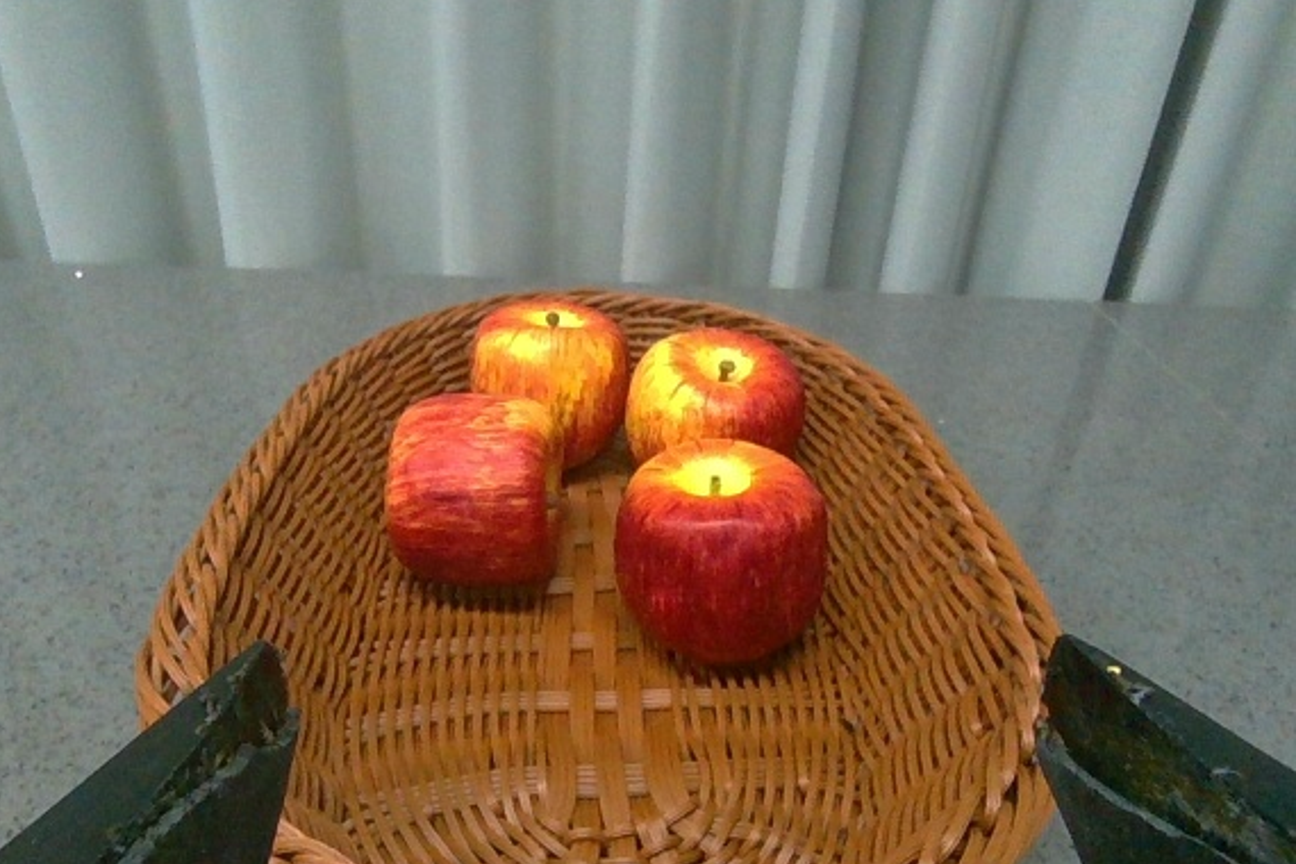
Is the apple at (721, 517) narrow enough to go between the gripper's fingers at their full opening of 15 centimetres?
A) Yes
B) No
A
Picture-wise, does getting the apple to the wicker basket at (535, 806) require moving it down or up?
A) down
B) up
A
